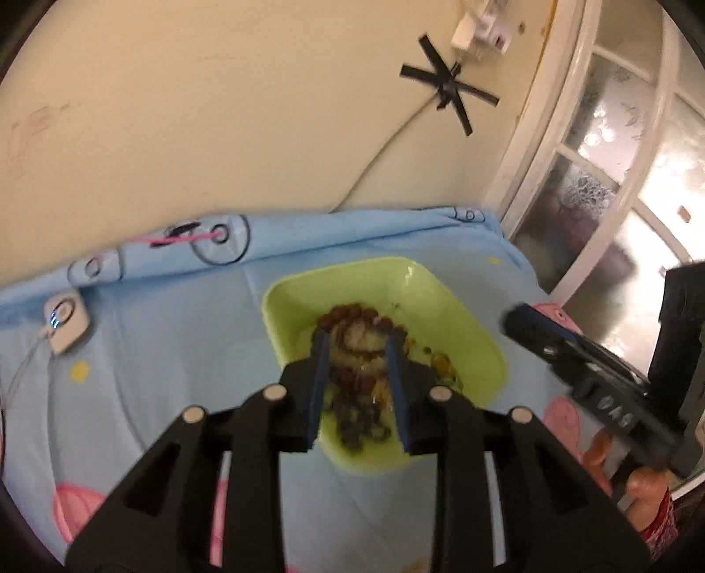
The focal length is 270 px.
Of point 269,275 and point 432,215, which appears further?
point 432,215

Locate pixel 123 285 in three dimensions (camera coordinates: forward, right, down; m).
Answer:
(0.210, -0.248, 0.006)

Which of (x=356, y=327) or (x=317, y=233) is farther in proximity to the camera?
(x=317, y=233)

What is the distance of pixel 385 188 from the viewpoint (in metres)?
0.388

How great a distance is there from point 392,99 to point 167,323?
358 mm

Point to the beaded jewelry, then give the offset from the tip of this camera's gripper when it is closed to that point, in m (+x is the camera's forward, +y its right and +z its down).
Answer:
(353, 352), offset (0.103, -0.003, 0.029)

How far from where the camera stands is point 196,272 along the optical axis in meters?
0.263

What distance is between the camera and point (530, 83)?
0.358 m

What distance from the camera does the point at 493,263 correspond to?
1.398 feet

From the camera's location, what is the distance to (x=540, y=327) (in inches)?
5.22

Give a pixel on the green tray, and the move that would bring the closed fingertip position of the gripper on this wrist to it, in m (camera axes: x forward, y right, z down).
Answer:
[387, 283], offset (0.154, 0.032, -0.031)

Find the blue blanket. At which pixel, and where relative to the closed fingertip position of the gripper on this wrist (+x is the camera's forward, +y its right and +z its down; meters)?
[153,335], offset (0.068, -0.189, 0.017)

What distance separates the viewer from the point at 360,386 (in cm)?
20.9

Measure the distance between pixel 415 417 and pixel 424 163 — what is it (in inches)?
15.71

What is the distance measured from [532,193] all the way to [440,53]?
37.9 centimetres

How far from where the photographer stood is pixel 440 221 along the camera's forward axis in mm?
439

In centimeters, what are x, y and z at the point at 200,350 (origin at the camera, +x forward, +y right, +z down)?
(20.6, -13.8, 6.2)

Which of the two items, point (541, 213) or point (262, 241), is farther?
point (541, 213)

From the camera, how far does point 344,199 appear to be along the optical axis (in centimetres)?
36.5

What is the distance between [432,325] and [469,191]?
1.176 feet
